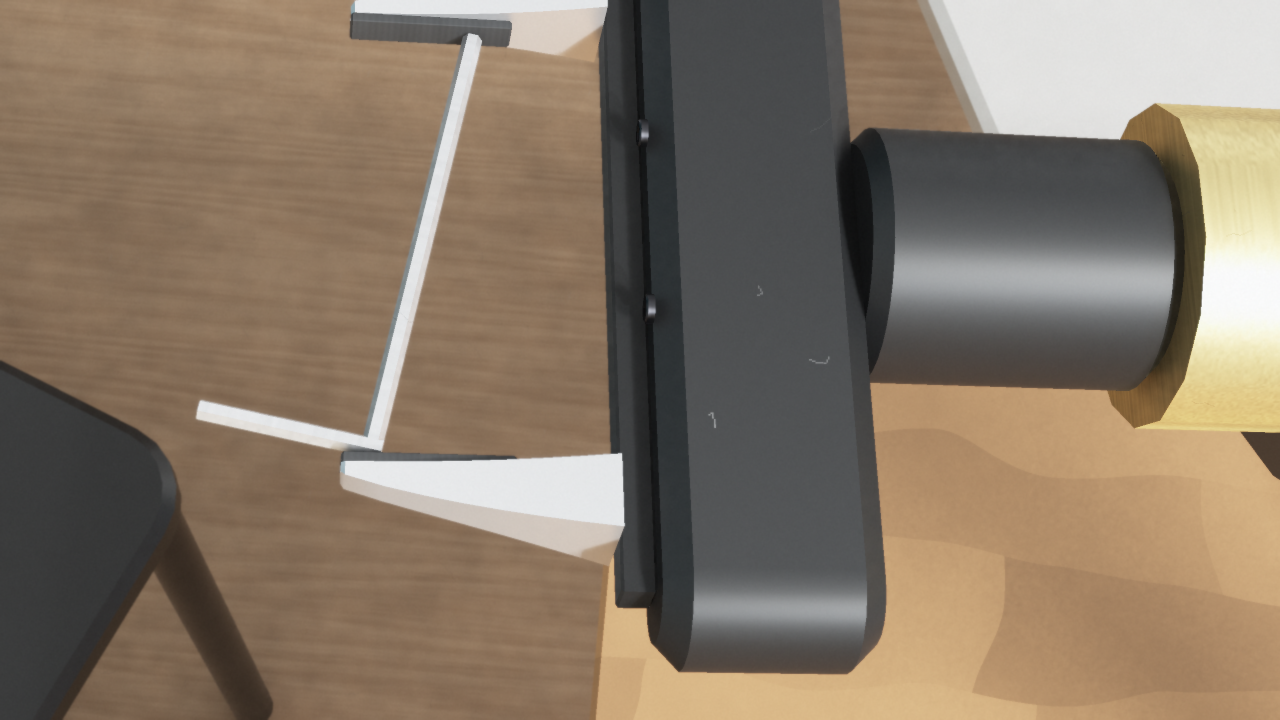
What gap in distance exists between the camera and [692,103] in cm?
41.6

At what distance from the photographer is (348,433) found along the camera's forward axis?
0.393m

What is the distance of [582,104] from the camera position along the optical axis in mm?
1829

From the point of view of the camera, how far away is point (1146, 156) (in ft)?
1.369

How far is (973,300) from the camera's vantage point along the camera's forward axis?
1.327 ft

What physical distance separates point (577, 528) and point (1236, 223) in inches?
4.83

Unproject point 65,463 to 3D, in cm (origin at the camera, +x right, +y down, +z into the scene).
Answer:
(-29.4, 5.3, 122.6)

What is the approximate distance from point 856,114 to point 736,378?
1458mm

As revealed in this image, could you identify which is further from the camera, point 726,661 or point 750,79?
point 750,79

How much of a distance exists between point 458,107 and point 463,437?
4.300 ft

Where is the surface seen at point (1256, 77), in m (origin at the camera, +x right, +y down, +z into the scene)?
(0.342, -0.157, 1.328)

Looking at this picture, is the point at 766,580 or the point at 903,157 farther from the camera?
the point at 903,157

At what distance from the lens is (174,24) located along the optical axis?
1845 mm

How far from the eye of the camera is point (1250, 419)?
0.422m

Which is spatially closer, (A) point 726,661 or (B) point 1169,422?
(A) point 726,661

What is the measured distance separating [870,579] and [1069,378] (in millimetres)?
61

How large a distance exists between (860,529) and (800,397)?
0.97 inches

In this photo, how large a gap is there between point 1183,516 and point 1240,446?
3.2 centimetres

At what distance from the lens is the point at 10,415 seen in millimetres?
1235

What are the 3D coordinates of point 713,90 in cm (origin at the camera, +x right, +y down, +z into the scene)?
(1.3, -4.7, 41.8)

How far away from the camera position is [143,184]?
1.794 m

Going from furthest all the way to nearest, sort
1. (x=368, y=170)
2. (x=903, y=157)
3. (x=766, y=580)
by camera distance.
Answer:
(x=368, y=170)
(x=903, y=157)
(x=766, y=580)

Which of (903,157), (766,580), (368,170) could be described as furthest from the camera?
(368,170)
